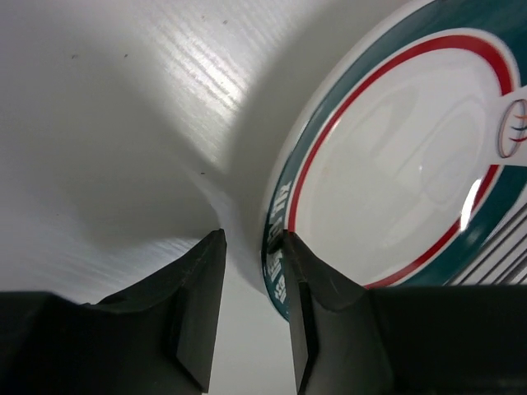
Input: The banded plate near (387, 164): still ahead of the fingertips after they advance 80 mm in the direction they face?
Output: no
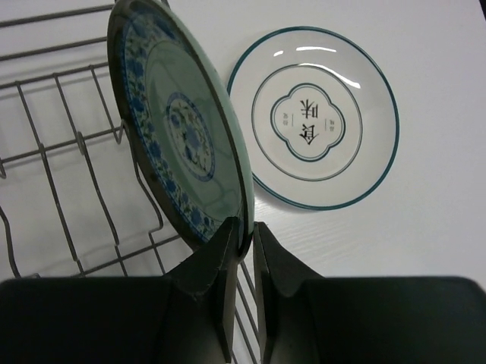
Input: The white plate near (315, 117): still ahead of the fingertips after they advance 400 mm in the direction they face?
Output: no
